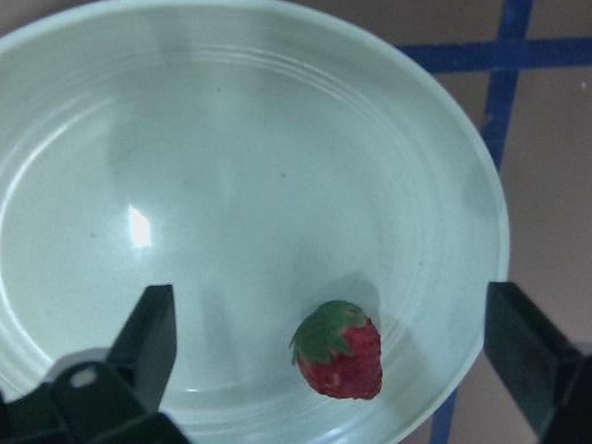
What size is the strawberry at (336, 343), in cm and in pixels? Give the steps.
Actual size ≈ 3.4 cm
Edge pixels: (336, 301), (336, 397)
Size in the image = 397 − 301 = 96 px
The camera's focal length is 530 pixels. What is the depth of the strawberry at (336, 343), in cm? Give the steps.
Depth = focal length × actual size ÷ size in the image = 530 × 3.4 ÷ 96 = 18.8 cm
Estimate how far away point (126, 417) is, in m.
0.082
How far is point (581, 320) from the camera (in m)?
0.229
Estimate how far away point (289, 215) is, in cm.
17.8
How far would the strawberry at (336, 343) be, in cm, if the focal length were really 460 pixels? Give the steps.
Depth = focal length × actual size ÷ size in the image = 460 × 3.4 ÷ 96 = 16.3 cm
